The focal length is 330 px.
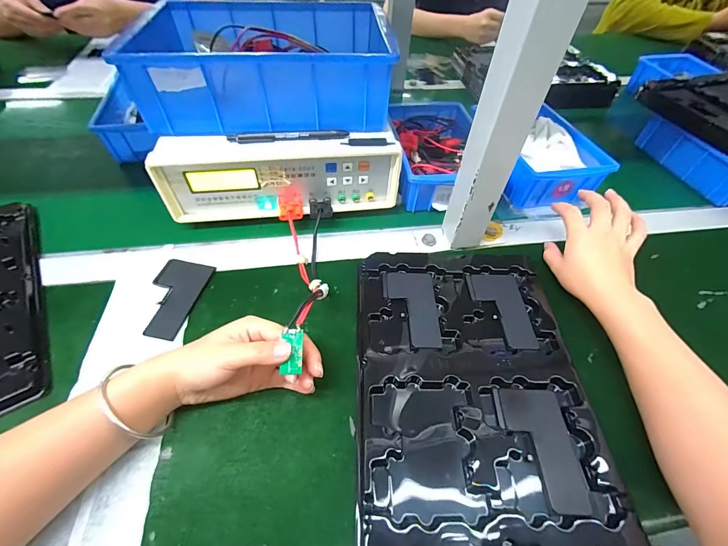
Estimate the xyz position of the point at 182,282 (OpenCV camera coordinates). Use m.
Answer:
(-0.210, 0.011, 0.388)

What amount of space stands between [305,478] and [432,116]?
52.1cm

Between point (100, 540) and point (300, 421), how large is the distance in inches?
6.28

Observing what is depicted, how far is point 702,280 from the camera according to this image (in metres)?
0.43

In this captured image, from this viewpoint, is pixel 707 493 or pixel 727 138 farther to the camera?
pixel 727 138

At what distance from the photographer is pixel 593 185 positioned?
47.0 cm

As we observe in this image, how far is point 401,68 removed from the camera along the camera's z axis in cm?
67.8

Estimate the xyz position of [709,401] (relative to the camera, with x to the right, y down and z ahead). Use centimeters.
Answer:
(25.3, 9.4, 24.5)

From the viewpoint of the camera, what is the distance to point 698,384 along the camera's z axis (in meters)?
0.26

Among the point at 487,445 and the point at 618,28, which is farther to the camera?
the point at 618,28

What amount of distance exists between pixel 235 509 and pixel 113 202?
49.1 cm

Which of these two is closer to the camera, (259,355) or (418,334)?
(259,355)

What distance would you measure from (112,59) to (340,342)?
355mm

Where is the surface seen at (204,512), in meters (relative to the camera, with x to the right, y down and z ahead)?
(-0.123, 0.185, 0.258)

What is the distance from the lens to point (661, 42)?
94.5cm

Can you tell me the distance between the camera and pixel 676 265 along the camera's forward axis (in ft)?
1.45

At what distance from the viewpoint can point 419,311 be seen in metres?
0.37

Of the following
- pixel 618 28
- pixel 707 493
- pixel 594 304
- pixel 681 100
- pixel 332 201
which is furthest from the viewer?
pixel 618 28

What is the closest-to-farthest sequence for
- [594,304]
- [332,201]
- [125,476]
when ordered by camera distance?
[125,476], [594,304], [332,201]

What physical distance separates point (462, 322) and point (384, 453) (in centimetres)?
15.6

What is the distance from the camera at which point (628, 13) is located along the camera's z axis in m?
0.96

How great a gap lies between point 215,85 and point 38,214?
327mm

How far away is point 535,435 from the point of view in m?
0.29
